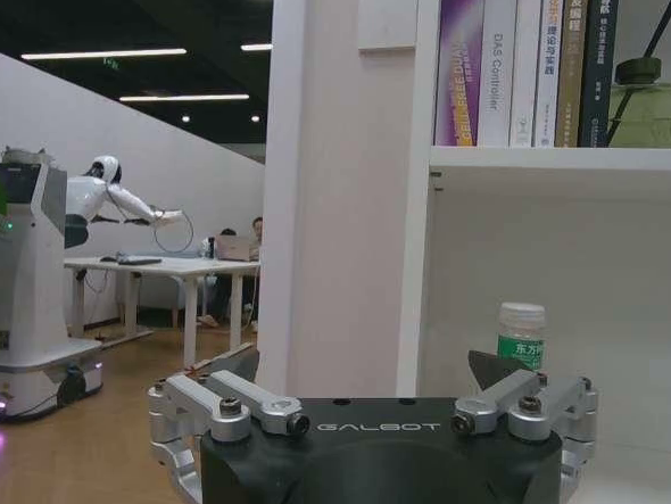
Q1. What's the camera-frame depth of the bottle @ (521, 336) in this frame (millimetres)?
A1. 409

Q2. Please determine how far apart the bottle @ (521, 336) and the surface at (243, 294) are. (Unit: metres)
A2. 4.345

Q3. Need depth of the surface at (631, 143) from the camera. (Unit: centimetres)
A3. 47.3

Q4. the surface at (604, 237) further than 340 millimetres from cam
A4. Yes.

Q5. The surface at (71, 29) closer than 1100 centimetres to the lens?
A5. Yes.

